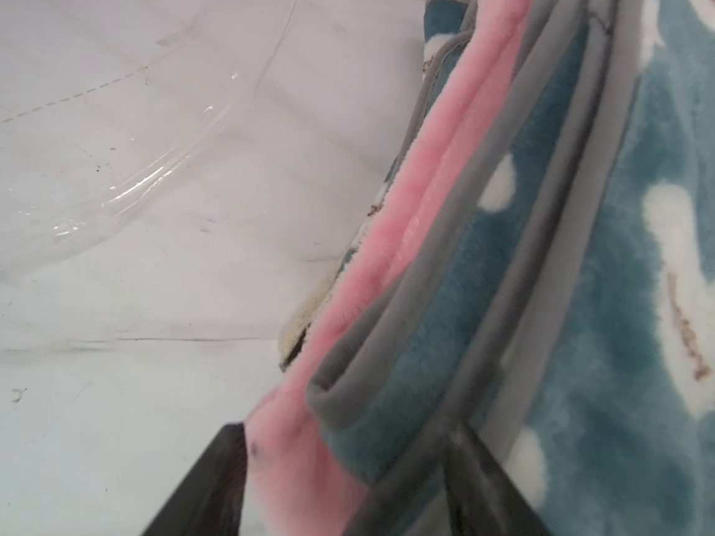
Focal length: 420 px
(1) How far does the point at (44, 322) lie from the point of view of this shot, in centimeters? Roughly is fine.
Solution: about 24 cm
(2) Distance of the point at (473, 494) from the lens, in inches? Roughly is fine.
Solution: about 3 in
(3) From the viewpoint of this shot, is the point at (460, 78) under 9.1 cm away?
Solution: no
